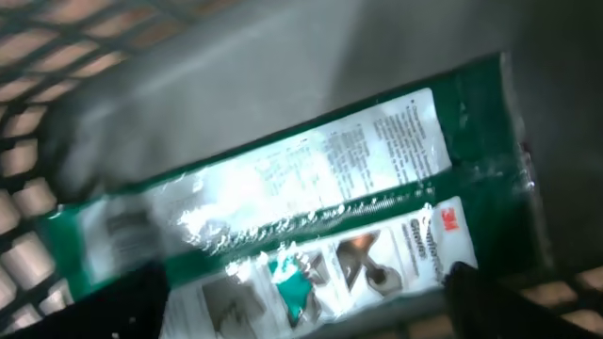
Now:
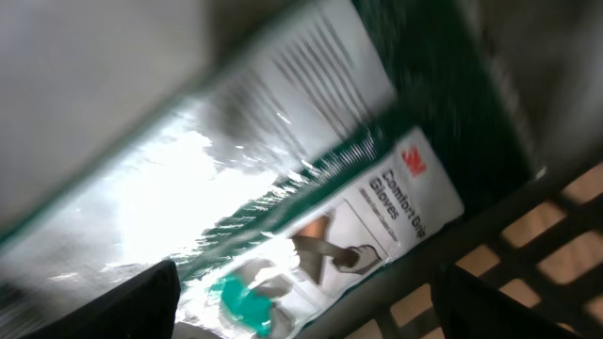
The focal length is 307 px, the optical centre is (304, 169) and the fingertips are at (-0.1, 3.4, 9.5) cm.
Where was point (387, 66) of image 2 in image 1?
[448, 146]
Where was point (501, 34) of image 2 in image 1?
[537, 150]
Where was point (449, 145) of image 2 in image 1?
[476, 221]
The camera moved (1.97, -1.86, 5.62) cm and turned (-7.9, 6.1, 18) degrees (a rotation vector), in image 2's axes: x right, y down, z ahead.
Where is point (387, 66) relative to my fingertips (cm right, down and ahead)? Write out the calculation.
In image 1: (448, 146)
Lens distortion: small
With the camera's turn undone = (448, 146) rotated by (7.9, -6.1, -18) degrees = (394, 67)
Disparity in x = 394 - 387 = 7 px, too small to triangulate
Depth ≈ 12.9 cm
Right of the camera = (x - centre x) · depth / focal length = (387 - 304) · 12.9 / 307 = 3.5 cm
Down from the camera = (y - centre y) · depth / focal length = (66 - 169) · 12.9 / 307 = -4.3 cm
From the fingertips = (right, down, depth) - fingertips = (3.5, -4.3, 12.9) - (-0.1, 3.4, 9.5) = (3.6, -7.7, 3.4) cm
Between the fingers? no
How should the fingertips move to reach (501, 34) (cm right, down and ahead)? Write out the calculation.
In image 1: (537, 150)
Lens distortion: small
With the camera's turn undone = (537, 150) rotated by (7.9, -6.1, -18) degrees = (474, 46)
Disparity in x = 474 - 501 = -27 px
Pixels from centre = 474 - 304 = 170 px
Depth = (focal length · move right - pixels from centre · move ahead) / disparity = (307 · 1.97 - 170 · 5.62) / (-27) = (604.79 - 955.4) / (-27) = -350.61 / (-27) = 13.0 cm
Right of the camera ≈ 8.5 cm
Down from the camera ≈ -5.8 cm
From the fingertips = (right, down, depth) - fingertips = (8.5, -5.8, 13.0) - (-0.1, 3.4, 9.5) = (8.6, -9.2, 3.5) cm
Between the fingers? no
